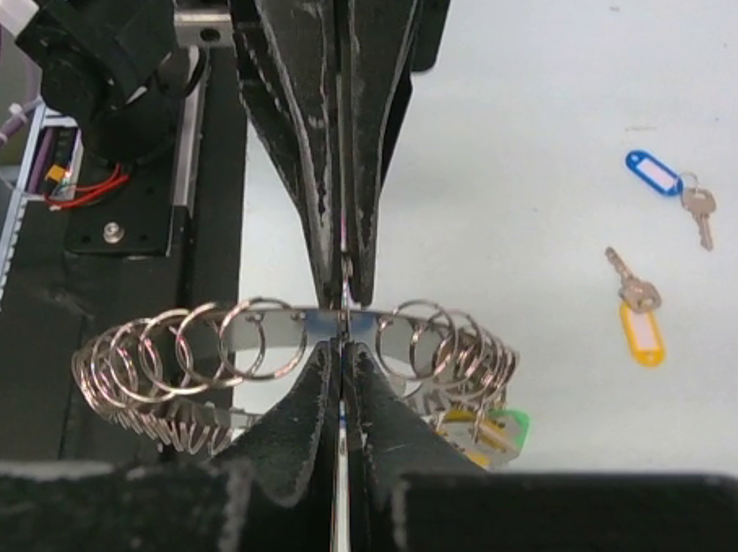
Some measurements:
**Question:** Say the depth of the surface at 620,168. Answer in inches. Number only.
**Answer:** 19.4

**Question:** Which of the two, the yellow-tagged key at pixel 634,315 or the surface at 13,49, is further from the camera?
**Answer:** surface at 13,49

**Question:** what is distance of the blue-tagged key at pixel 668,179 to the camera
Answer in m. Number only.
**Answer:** 0.486

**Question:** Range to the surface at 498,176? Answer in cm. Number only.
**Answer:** 48.5

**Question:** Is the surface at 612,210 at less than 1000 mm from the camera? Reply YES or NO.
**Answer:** YES

